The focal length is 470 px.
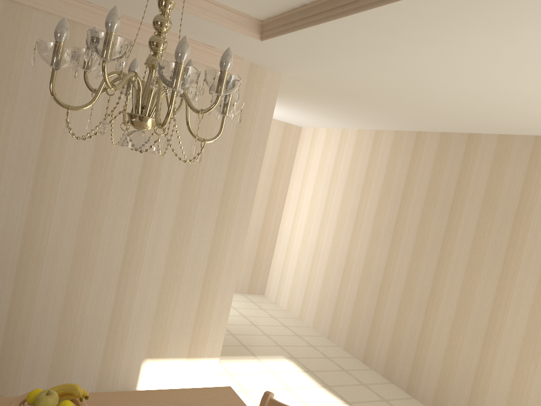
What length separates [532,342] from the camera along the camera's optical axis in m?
3.52

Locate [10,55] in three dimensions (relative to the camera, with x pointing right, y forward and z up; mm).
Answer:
(-1496, 2699, 851)

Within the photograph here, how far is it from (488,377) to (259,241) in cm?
357

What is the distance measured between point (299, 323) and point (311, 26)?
167 inches

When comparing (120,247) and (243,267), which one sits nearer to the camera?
(120,247)

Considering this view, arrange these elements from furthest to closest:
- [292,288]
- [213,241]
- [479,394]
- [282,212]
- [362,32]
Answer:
[282,212], [292,288], [479,394], [213,241], [362,32]

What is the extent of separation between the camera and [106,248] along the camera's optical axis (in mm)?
3138

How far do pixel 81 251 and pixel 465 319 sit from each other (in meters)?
3.14

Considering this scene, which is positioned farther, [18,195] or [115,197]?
[115,197]

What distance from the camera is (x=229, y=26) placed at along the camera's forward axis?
2708 millimetres

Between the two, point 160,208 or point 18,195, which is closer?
point 18,195

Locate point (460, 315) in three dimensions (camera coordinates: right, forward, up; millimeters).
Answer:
(1651, 4074, -981)

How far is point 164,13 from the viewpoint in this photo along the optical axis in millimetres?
1251

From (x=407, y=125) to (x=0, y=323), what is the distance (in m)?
3.78

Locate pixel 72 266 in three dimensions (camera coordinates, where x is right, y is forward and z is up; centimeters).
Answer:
(-129, 305, -41)

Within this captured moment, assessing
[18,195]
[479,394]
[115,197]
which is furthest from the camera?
[479,394]

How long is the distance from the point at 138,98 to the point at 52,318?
2334 mm

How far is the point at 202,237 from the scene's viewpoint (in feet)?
11.4

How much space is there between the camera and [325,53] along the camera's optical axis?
2.78 m

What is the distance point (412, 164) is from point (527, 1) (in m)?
3.26

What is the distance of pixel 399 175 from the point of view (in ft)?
16.3

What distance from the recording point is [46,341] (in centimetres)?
304

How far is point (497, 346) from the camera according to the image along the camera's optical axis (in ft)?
12.3
